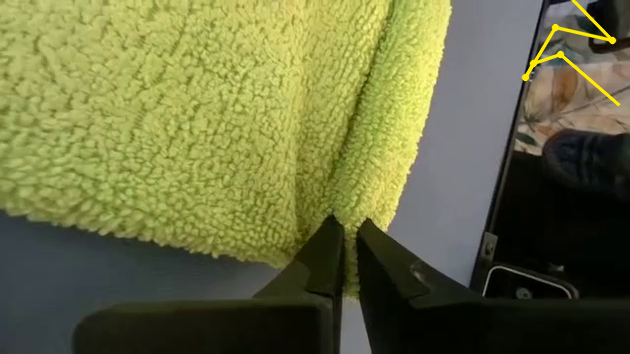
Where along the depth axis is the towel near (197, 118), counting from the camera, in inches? Approx. 3.4 inches
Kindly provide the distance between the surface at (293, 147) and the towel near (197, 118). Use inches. Approx. 1.3 inches
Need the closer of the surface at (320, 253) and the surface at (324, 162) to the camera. The surface at (320, 253)
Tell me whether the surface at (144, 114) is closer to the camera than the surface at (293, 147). Yes
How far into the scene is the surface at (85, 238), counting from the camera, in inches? Approx. 3.1 inches
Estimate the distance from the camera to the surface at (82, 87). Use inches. Approx. 2.8 inches
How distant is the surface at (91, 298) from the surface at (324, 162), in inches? Approx. 3.0 inches
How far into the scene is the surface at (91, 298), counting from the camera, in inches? Approx. 3.2 inches
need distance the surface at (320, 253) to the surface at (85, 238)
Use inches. Approx. 2.3 inches
